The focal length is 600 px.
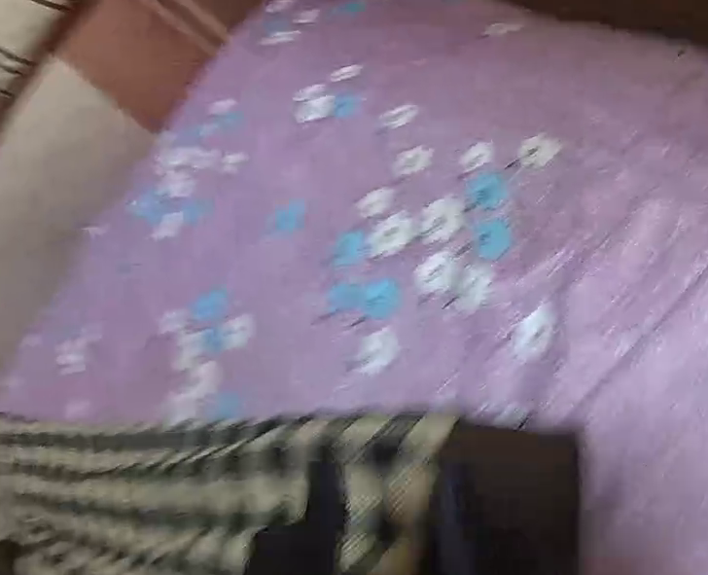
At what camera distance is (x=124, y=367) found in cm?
43.4

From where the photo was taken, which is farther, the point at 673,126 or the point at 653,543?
the point at 673,126

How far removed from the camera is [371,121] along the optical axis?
1.222ft

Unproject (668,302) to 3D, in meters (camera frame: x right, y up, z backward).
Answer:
(0.117, -0.004, -0.202)

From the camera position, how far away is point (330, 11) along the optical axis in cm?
50.3

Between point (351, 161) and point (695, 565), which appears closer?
point (695, 565)

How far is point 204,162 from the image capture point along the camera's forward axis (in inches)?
19.66

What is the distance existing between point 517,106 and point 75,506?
1.256 ft

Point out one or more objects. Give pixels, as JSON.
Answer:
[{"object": "brown-cuffed checked sleeve", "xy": [165, 490]}]

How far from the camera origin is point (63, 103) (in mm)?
573

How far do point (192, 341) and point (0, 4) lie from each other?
44.8cm

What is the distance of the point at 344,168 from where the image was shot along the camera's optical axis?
367 mm

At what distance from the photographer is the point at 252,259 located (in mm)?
385

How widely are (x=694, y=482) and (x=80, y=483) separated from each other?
0.380 m

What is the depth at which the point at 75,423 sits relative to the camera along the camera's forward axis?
1.449 feet

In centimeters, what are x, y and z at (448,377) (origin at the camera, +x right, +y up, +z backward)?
(4.0, -3.8, -25.2)

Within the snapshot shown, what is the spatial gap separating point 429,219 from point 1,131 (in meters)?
0.516
